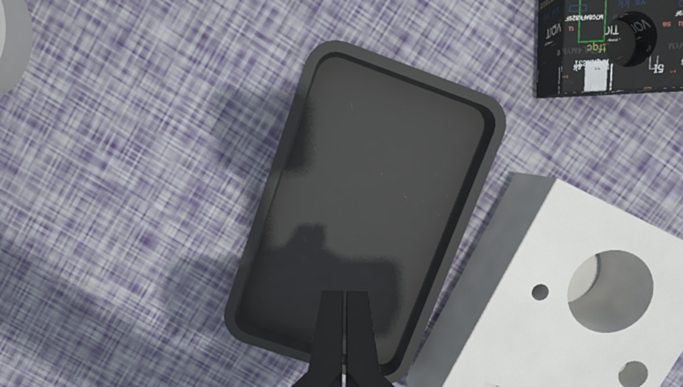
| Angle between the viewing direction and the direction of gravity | 8 degrees |
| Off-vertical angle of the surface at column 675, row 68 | 90 degrees |
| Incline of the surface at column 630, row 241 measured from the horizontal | 0 degrees |
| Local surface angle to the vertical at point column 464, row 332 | 0 degrees |
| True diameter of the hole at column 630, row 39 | 0.03 metres |
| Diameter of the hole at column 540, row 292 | 0.01 metres |
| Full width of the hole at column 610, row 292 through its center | 0.05 metres |
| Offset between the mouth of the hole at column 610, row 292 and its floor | 0.04 metres |
